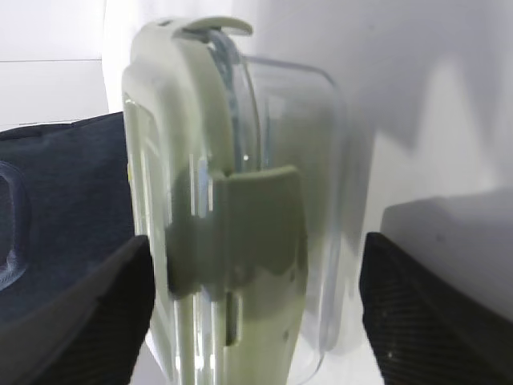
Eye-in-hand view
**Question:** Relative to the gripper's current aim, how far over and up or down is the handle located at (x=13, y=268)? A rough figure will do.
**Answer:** Left by 183 millimetres, down by 116 millimetres.

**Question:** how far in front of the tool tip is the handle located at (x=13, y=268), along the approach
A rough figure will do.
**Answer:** 154 millimetres.

